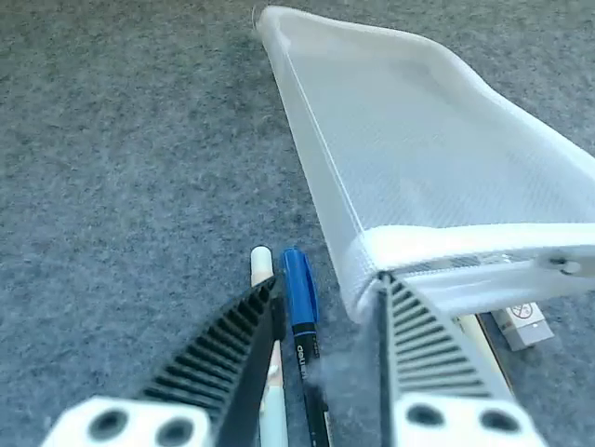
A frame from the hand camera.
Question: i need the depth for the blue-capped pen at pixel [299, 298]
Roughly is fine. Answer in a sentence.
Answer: It's about 214 millimeters away.

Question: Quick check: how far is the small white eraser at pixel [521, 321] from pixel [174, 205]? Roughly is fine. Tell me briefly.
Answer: Close to 199 millimeters.

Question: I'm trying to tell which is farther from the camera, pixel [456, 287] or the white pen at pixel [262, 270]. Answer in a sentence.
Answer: I'd go with the white pen at pixel [262, 270].

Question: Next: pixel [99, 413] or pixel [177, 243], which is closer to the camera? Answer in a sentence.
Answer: Pixel [99, 413] sits closer.

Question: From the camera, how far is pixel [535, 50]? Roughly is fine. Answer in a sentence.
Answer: I'd estimate 337 millimeters.

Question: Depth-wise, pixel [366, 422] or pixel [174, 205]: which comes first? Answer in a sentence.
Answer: Pixel [366, 422] is closer to the camera.

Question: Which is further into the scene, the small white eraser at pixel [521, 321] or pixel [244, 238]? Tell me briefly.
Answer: Probably pixel [244, 238].

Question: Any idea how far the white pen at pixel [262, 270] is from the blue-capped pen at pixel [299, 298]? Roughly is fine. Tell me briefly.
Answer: 25 millimeters

